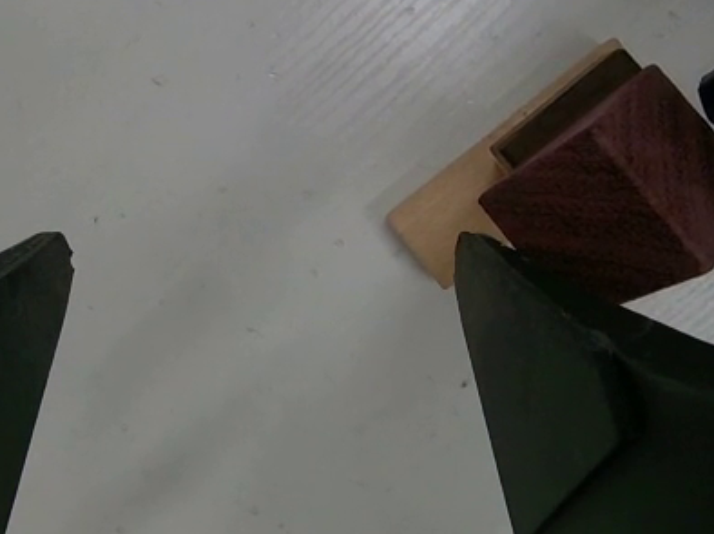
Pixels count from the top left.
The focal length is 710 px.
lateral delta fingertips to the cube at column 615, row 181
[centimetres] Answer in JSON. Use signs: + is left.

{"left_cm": -5.9}

